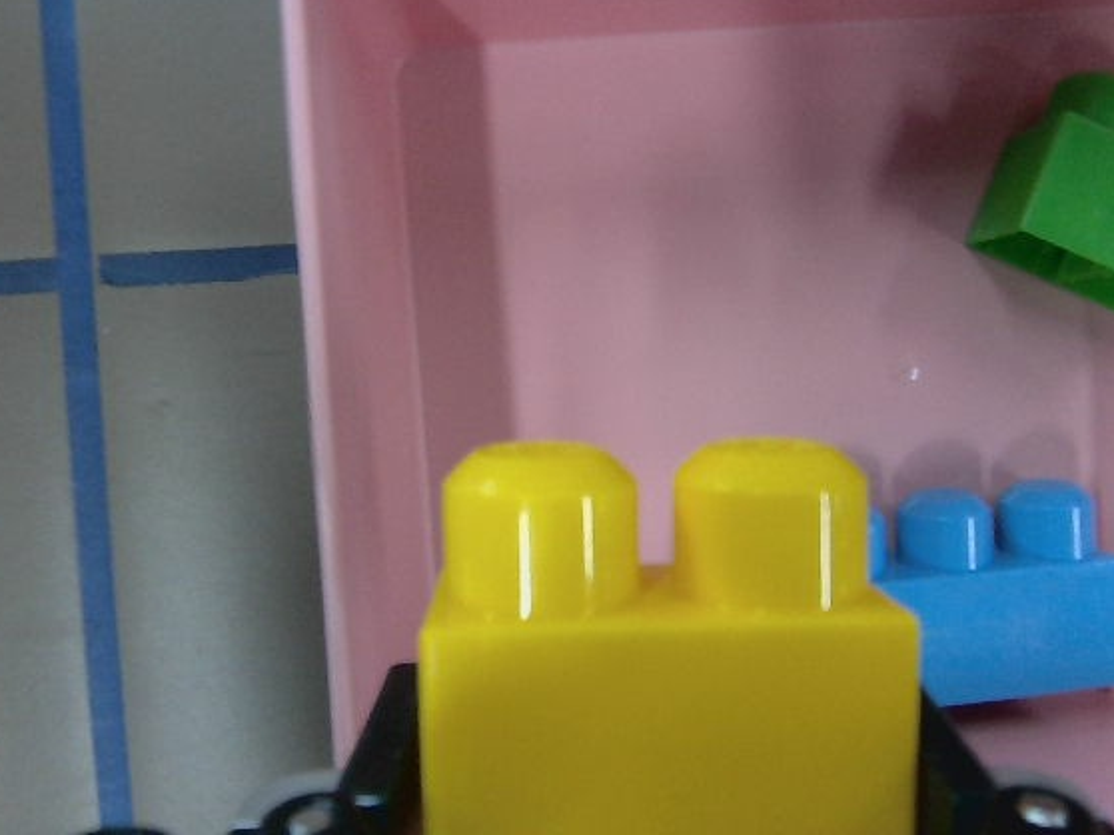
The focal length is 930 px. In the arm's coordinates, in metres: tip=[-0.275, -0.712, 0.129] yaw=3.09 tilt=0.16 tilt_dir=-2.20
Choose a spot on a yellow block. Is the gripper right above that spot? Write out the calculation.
Yellow block: pixel (669, 678)
Spot straight below the gripper: (656, 691)
Error right in the picture: about -0.003 m
Error up in the picture: about 0.014 m
Picture right, in the arm's axes = (cos(yaw), sin(yaw)) = (cos(3.09), sin(3.09)) = (-0.999, 0.052)
Picture up, in the arm's axes = (-sin(yaw), cos(yaw)) = (-0.052, -0.999)
Move = error right * picture right + error up * picture up = -0.003 * (-0.999, 0.052) + 0.014 * (-0.052, -0.999) = (0.002, -0.014) m
New position = tip + move = (-0.275, -0.712) + (0.002, -0.014) = (-0.273, -0.726) m
Length of the move = sqrt(0.002^2 + (-0.014)^2) = 0.014 m
Lined up (within 0.02 m)? 0.014 < 0.02, so yes
